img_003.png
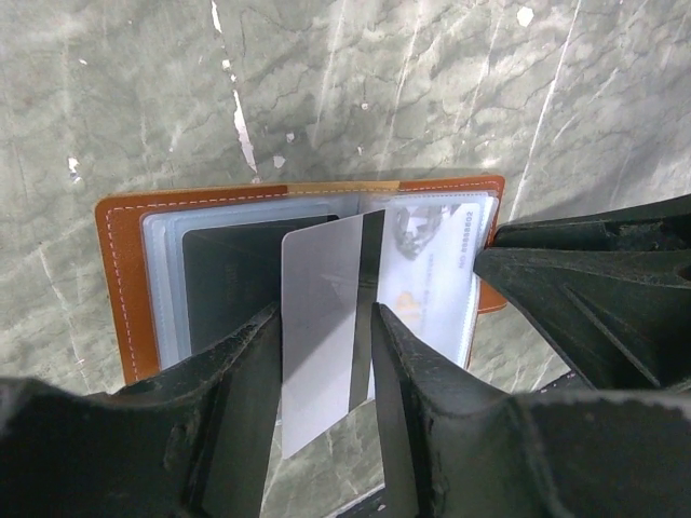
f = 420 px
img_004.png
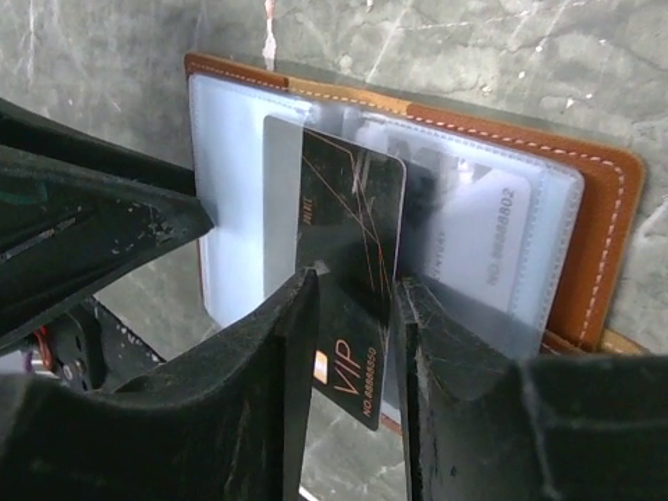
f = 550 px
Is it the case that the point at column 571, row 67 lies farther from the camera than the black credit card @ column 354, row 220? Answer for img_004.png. No.
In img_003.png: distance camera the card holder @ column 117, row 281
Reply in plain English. Close to 12.7 cm.
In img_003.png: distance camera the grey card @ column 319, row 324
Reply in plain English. Roughly 15.2 cm from the viewpoint.
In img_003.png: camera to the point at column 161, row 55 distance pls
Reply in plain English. Looks like 11.4 cm.
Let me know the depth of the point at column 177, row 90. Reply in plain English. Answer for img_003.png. Somewhere near 11.9 cm.
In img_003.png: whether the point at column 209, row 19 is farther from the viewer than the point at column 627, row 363 No.
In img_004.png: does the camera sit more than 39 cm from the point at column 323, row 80 No.
